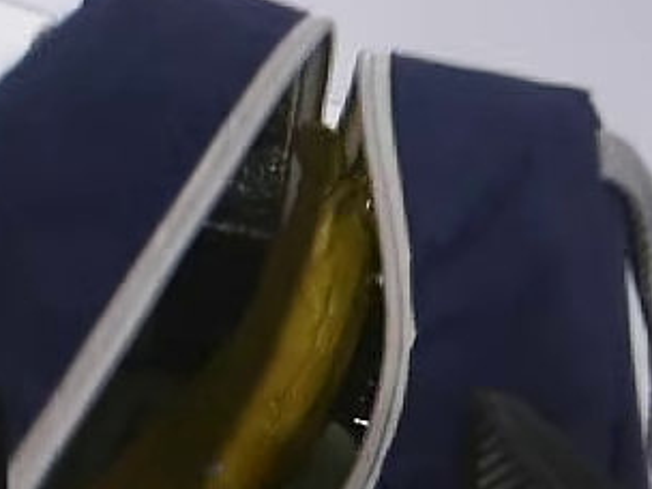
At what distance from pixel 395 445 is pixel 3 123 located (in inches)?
4.05

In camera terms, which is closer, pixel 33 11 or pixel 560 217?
pixel 560 217

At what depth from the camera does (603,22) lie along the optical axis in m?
0.55

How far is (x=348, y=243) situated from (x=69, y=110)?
10.0cm

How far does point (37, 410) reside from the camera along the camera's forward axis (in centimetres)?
18.0

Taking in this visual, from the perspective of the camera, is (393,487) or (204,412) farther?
(204,412)

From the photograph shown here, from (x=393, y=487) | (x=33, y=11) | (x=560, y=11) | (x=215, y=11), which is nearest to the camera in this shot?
(x=393, y=487)

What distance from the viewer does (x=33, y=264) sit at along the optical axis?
0.20 metres

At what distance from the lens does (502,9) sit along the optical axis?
1.878 feet

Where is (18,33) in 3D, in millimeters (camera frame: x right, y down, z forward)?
(-210, -145, 705)

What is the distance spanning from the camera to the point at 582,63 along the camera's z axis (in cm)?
56.8

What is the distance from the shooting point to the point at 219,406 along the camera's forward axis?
31.0 centimetres

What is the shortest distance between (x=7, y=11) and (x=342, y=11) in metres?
0.26

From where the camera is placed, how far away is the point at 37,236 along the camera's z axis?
199 mm

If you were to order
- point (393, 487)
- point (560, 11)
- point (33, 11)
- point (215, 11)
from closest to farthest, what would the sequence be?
point (393, 487), point (215, 11), point (560, 11), point (33, 11)

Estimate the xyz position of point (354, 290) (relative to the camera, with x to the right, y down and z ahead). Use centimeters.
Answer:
(0.8, 1.3, 29.9)

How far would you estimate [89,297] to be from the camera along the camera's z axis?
0.20 meters

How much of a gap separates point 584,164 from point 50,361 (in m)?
0.12

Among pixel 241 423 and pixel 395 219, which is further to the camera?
pixel 241 423

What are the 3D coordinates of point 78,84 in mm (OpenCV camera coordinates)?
(-54, -35, 226)

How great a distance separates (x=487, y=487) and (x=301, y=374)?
20.1 centimetres

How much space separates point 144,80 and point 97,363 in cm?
7.2

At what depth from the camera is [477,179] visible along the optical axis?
0.23 meters
